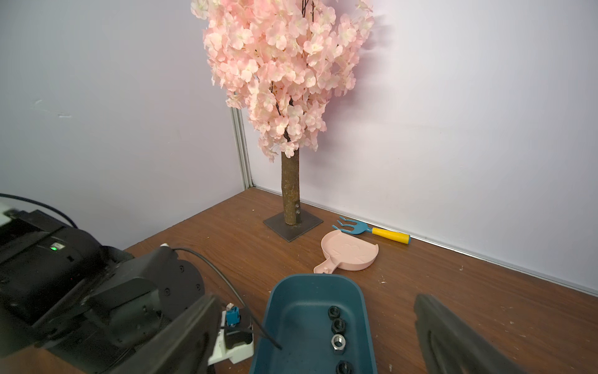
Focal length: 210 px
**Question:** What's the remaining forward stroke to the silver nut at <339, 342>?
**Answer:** Roughly 15.4 cm ahead of the tips.

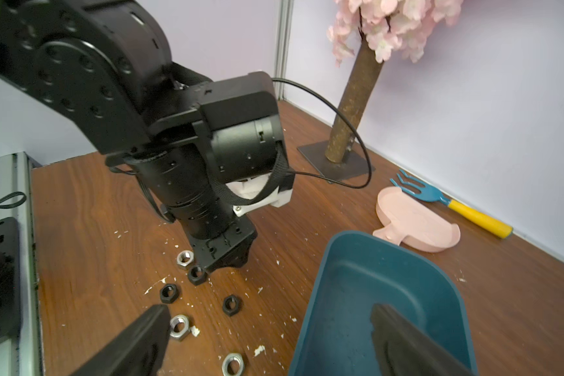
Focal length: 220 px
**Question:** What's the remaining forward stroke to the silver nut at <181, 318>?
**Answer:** Roughly 12.3 cm ahead of the tips.

